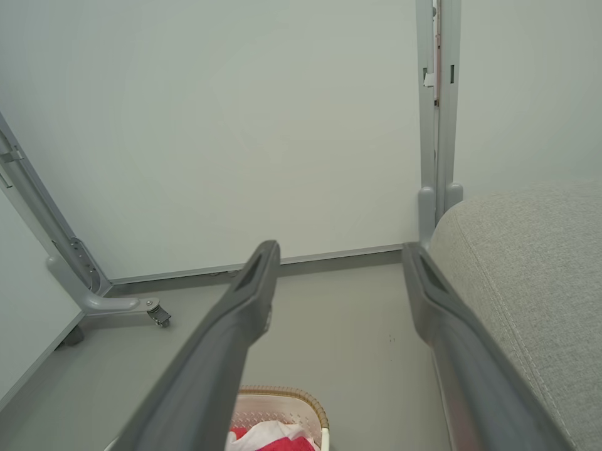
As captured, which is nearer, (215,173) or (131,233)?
(215,173)

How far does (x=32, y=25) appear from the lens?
2.096 feet

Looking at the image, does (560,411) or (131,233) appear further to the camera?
(131,233)

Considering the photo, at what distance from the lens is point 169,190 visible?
79.9cm

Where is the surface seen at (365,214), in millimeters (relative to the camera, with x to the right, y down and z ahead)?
(167, -27, 779)

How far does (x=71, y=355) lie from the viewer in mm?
845

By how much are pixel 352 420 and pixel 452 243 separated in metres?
0.360

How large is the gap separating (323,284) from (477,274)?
551mm

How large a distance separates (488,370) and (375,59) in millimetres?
666

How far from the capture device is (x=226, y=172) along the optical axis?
759 mm

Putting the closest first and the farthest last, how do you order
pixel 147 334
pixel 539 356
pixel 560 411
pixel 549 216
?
pixel 560 411 < pixel 539 356 < pixel 549 216 < pixel 147 334

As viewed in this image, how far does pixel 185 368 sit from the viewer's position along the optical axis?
6.6cm

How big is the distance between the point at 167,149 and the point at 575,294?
2.567 feet

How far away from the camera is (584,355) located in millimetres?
204

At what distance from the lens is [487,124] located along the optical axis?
0.637 meters

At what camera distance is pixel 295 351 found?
0.681 m

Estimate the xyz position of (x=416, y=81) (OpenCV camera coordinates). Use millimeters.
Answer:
(241, -299, 615)

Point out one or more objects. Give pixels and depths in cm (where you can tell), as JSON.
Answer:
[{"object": "clothing", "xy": [273, 439]}, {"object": "basket", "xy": [299, 401], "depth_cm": 43.6}]
